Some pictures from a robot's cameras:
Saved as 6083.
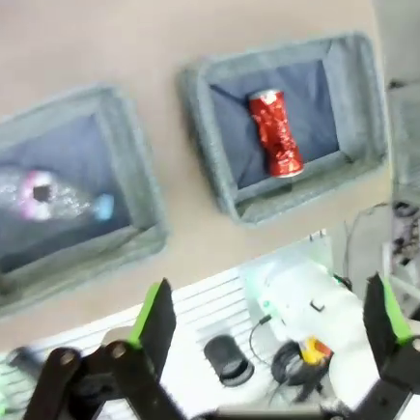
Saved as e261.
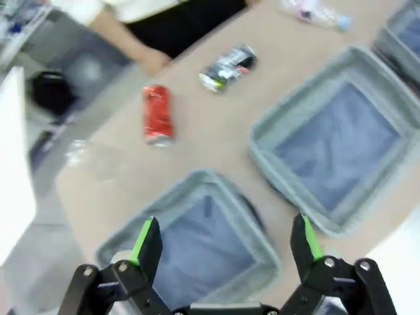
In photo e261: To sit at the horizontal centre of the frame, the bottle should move left.
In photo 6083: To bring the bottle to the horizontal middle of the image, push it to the right.
